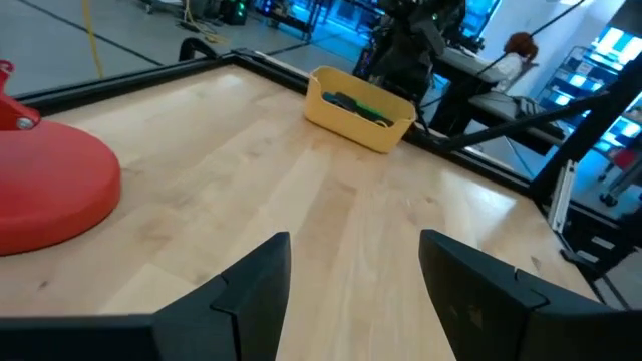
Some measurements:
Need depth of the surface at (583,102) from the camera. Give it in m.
0.608
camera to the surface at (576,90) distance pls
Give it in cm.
436.2
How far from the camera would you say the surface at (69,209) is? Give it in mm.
235
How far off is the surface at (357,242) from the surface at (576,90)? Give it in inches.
212.9
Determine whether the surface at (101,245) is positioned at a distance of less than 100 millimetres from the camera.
nope
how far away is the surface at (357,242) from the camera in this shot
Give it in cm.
36.4
